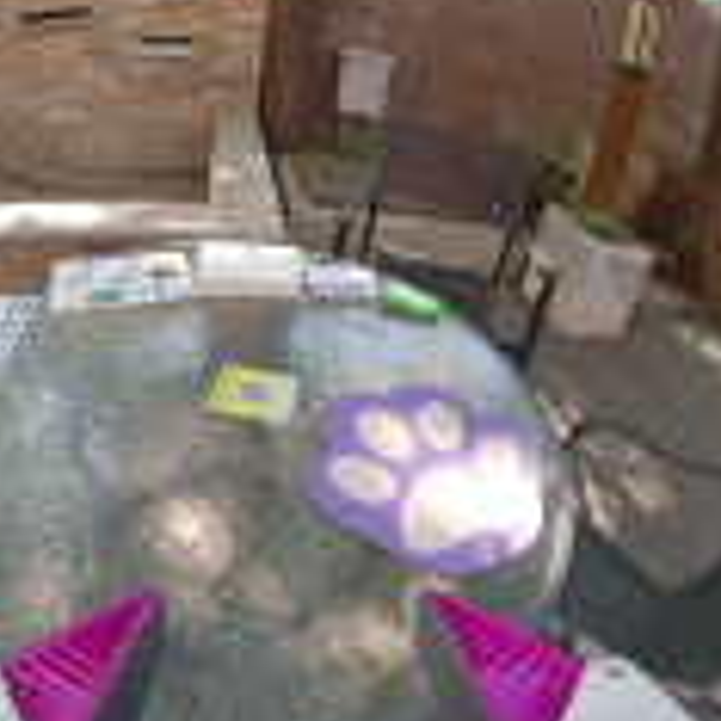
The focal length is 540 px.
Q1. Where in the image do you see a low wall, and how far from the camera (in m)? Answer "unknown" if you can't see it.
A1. 58,218, 1.49m

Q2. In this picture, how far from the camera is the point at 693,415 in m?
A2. It's about 2.26m away.

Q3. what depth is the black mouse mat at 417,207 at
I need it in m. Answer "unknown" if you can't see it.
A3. unknown

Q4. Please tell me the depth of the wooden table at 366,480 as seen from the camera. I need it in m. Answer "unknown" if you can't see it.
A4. unknown

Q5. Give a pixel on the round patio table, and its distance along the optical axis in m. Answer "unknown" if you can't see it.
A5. 187,545, 0.42m

